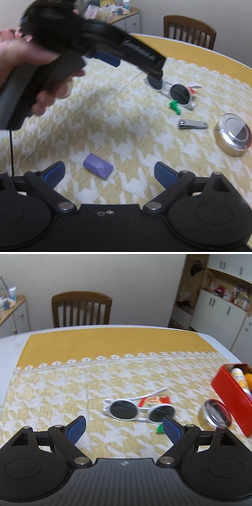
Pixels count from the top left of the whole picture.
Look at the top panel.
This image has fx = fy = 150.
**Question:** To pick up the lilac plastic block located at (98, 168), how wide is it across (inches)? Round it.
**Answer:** 1in

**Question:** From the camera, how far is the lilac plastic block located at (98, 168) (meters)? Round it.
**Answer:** 0.19m

